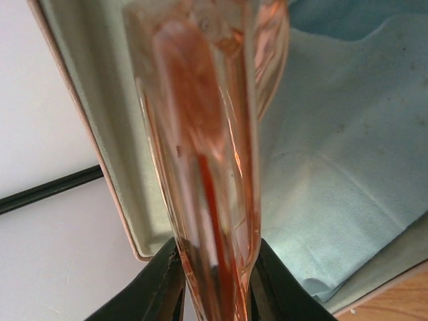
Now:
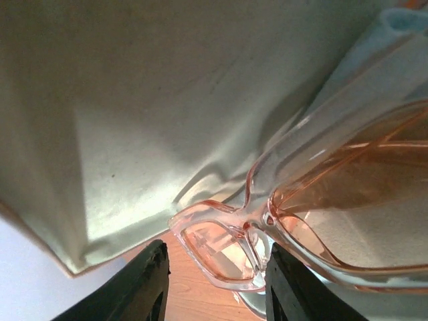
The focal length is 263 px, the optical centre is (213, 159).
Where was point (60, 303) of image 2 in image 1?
hidden
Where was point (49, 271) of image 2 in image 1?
[121, 274]
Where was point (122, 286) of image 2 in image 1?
on the gripper
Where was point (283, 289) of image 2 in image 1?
on the gripper
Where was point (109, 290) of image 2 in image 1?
on the gripper
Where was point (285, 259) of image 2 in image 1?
on the gripper
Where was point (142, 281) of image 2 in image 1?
on the gripper
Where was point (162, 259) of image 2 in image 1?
on the gripper
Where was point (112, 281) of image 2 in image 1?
on the gripper
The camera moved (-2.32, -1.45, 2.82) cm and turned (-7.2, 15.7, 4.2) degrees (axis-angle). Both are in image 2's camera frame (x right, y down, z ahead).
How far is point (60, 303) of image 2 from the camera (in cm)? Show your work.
Match in image 1: hidden, so can't triangulate
Depth: about 54.8 cm
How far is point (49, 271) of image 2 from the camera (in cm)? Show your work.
Match in image 1: (121, 274)
Lens distortion: small
Corrected for the turn = (121, 274) rotated by (7.2, -15.7, -4.2) degrees = (46, 259)
Disparity in y = 259 - 271 = -12 px
Pixels from centre = 259 - 159 = 100 px
Depth = (focal length * move down - pixels from centre * move ahead) / disparity = (263 * (-1.45) - 100 * 2.82) / (-12) = (-381.35 - 282) / (-12) = -663.35 / (-12) = 55.3 cm
